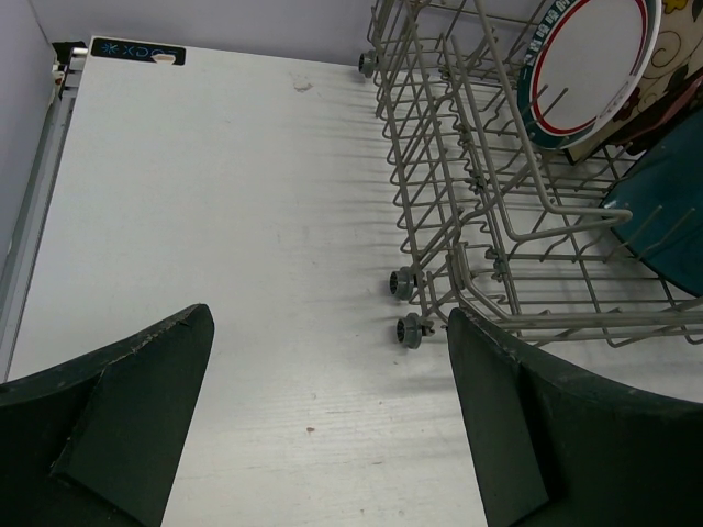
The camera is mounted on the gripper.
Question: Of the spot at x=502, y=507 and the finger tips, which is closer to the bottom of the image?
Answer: The spot at x=502, y=507 is closer to the bottom edge than the finger tips.

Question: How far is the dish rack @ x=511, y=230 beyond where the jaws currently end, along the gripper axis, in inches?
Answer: The dish rack @ x=511, y=230 is 5 in ahead.

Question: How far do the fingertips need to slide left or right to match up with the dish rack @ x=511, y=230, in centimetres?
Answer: My estimate is 12 cm to the right.

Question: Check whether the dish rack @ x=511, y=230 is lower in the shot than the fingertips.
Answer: No.

